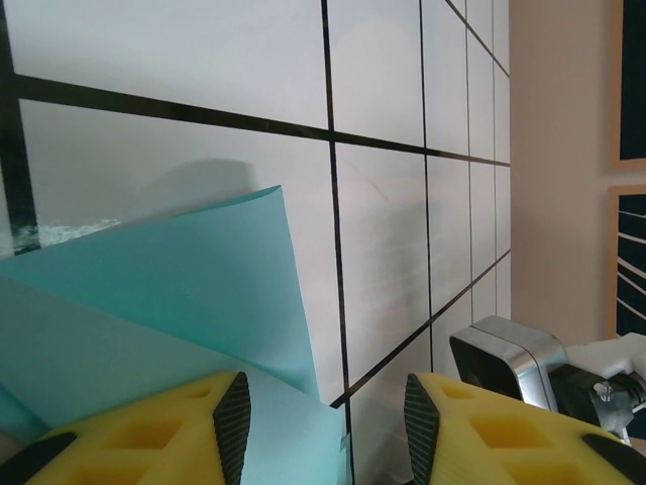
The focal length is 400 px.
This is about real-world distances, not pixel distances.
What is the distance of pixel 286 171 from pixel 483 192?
0.928ft

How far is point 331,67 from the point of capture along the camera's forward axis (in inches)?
5.76

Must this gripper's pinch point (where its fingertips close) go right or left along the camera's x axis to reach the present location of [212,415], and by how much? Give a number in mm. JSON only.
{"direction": "left", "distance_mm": 21}

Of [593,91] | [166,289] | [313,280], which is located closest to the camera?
[166,289]

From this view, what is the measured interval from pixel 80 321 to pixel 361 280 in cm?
11.3

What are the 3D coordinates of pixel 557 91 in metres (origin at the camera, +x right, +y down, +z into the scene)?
(0.284, -0.184, 0.474)

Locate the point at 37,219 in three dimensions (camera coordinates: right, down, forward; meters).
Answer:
(-0.049, -0.004, 0.069)

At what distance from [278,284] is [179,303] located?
0.118 feet

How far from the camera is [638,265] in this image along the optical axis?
463 mm

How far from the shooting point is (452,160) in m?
0.28

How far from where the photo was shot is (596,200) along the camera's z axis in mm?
472

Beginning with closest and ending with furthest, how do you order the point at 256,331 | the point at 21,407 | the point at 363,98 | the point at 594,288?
the point at 21,407 → the point at 256,331 → the point at 363,98 → the point at 594,288

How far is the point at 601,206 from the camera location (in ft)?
1.55

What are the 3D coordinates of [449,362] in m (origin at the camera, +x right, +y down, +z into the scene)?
(0.090, 0.082, 0.279)

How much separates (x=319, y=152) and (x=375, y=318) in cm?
8.1

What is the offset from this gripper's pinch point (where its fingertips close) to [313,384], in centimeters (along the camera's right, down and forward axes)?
(-0.4, 1.4, 4.5)

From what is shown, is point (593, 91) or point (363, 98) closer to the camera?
point (363, 98)

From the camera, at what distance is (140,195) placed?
0.09 m

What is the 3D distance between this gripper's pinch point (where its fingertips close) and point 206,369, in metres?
0.03

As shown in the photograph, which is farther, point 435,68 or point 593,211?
point 593,211

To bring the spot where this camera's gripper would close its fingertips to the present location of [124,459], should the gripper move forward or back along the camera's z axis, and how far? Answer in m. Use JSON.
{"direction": "back", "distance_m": 0.035}

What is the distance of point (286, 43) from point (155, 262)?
80 mm

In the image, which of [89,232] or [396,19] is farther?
[396,19]

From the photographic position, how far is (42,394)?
69mm

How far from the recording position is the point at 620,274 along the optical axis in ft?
1.55

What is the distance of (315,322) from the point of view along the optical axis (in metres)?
0.14

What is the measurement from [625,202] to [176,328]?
0.54 m
